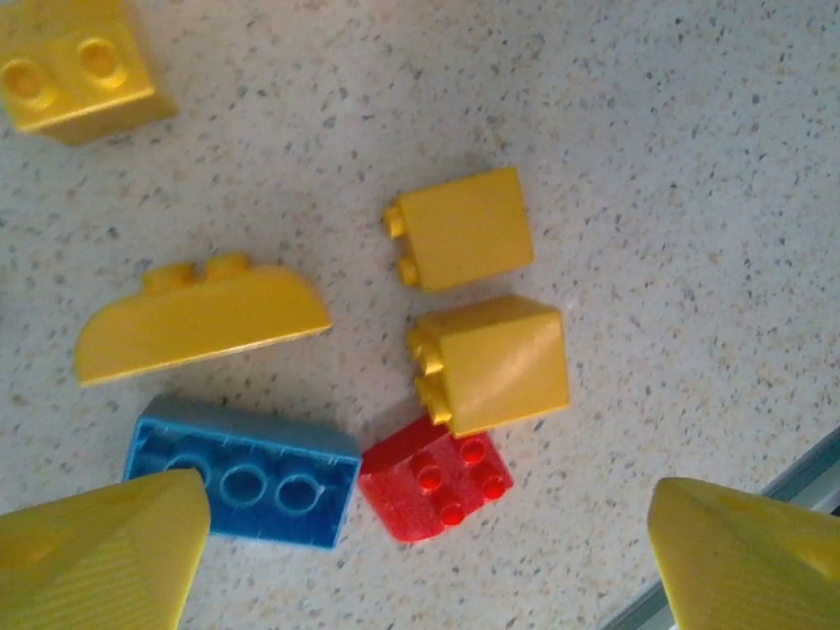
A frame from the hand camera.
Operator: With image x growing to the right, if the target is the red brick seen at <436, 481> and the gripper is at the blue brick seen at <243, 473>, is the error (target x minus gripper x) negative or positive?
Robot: Positive
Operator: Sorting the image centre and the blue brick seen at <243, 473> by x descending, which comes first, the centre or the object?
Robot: The centre
